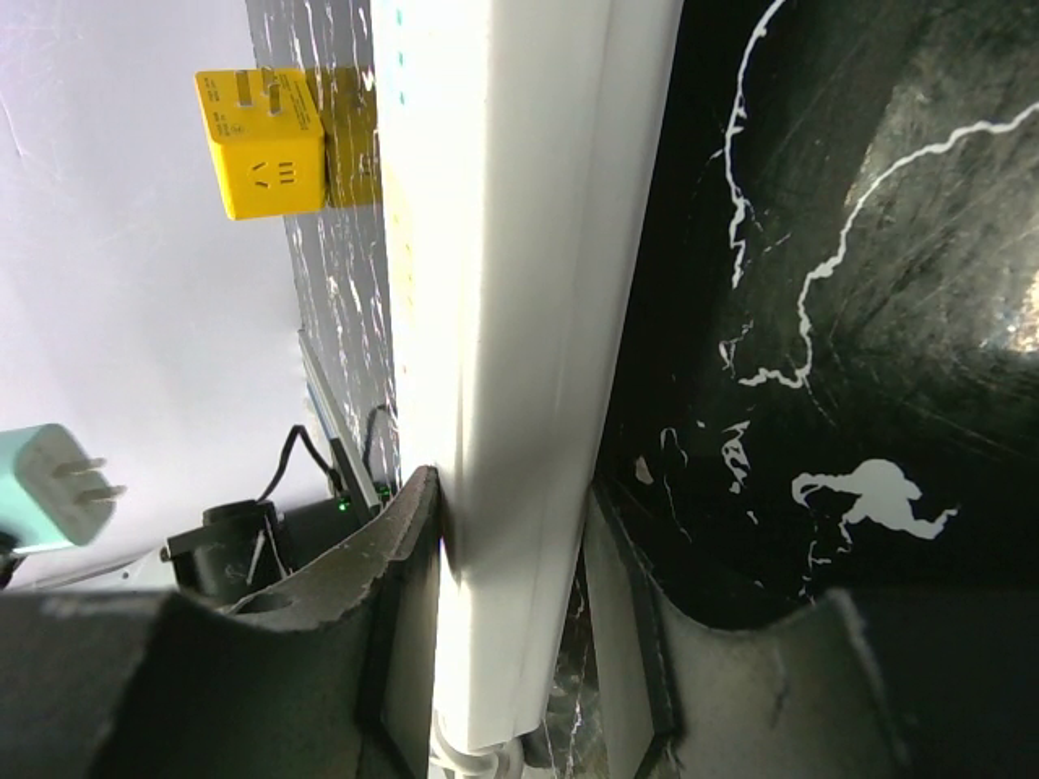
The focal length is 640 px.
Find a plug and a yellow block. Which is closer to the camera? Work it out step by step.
Plug: pixel (56, 494), depth ≈ 21.2 cm
Yellow block: pixel (265, 133), depth ≈ 34.7 cm
Depths: 21.2 < 34.7
Answer: plug
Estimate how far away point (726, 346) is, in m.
0.102
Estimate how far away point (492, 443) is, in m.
0.111
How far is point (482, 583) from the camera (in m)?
0.135
